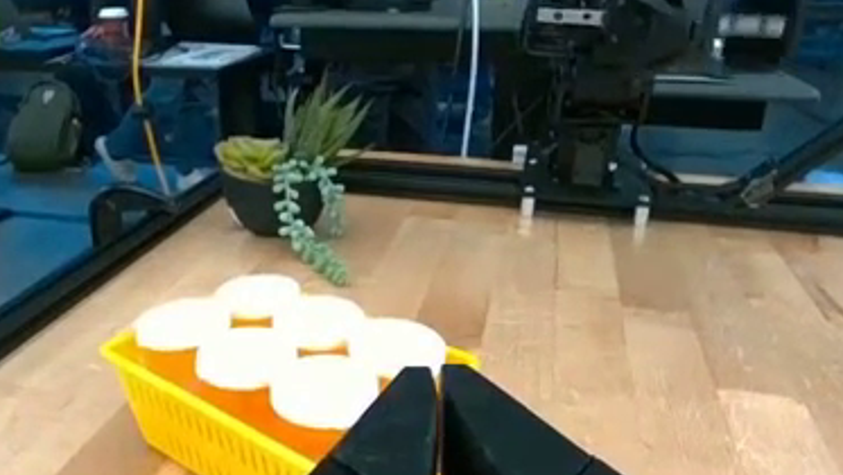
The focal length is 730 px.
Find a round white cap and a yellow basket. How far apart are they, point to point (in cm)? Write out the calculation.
Round white cap: at (242, 356), depth ≈ 33.0 cm
Yellow basket: at (197, 435), depth ≈ 32.9 cm
Gap across the image ≈ 4.1 cm
Depth gap = 33.0 − 32.9 = 0.1 cm
Total distance = √(gap across the image² + depth gap²) = √(4.1² + 0.1²) = 4.1 cm
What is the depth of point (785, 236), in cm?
67.2
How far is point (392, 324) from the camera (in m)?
0.358
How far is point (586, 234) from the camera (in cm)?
66.8
